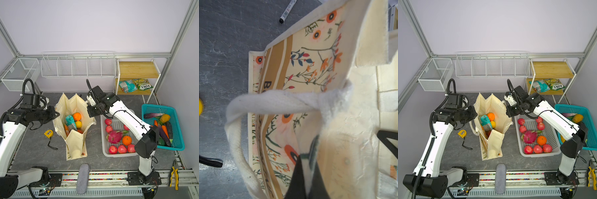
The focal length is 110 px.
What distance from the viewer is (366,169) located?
213 mm

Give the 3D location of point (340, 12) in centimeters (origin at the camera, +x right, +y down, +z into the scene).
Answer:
(4.0, -7.6, 10.1)

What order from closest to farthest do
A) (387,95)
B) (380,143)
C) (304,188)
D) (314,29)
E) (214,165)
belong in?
(304,188)
(314,29)
(387,95)
(380,143)
(214,165)

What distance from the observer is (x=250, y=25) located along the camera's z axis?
32.3 centimetres

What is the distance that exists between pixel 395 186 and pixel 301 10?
52.8 cm

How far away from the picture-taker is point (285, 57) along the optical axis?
0.16 meters

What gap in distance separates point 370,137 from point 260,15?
411 millimetres

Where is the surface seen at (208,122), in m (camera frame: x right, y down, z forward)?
(-0.217, 0.051, 0.281)

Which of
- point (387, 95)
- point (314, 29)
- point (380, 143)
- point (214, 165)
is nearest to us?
point (314, 29)

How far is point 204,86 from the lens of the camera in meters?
0.28

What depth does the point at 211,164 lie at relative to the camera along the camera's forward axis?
0.28 meters

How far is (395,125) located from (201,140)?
16.47 inches

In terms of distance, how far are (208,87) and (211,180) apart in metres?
0.21

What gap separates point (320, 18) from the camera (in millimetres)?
120

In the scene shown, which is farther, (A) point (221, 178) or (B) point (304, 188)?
(A) point (221, 178)

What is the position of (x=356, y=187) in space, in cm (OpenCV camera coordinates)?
(11.3, 15.9, 21.2)

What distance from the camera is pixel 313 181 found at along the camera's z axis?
0.204 ft

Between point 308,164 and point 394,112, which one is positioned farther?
point 394,112

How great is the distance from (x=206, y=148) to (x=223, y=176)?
0.08 meters

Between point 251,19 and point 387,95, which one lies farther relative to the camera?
point 251,19

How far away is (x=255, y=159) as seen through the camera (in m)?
0.32

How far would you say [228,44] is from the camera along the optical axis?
29.9cm

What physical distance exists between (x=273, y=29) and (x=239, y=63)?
147mm
